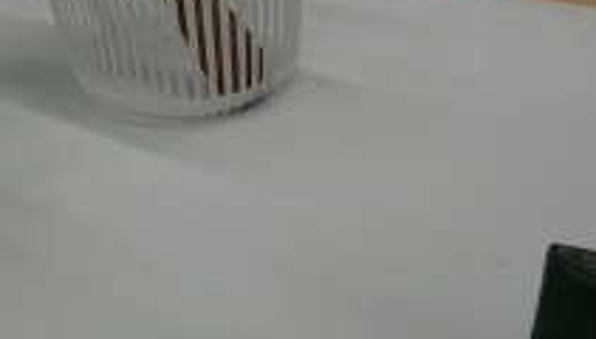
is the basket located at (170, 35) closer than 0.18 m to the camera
no
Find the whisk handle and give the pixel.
I can't see the whisk handle here.
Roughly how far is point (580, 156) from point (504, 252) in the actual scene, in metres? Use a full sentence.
The straight-line distance between point (580, 156) and point (504, 252) is 0.071 m.
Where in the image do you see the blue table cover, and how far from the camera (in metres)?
I can't find the blue table cover in this picture.
